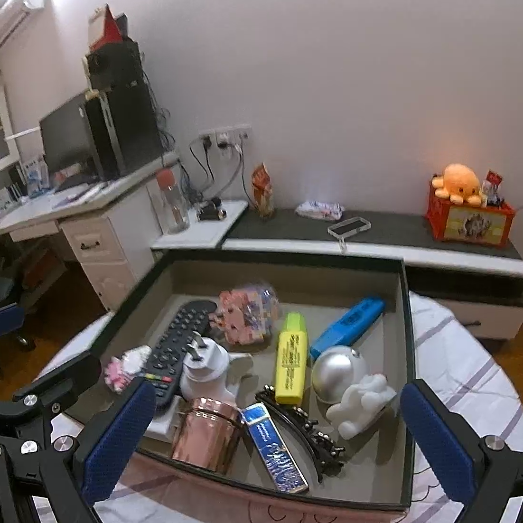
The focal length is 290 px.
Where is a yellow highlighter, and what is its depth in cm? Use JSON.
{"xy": [294, 338], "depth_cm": 26.4}
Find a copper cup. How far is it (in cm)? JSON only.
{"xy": [206, 441], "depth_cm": 17.9}
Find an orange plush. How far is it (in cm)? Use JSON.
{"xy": [457, 184], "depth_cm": 81.9}
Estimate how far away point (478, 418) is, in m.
0.19
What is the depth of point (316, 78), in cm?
86.3
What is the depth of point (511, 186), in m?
0.89
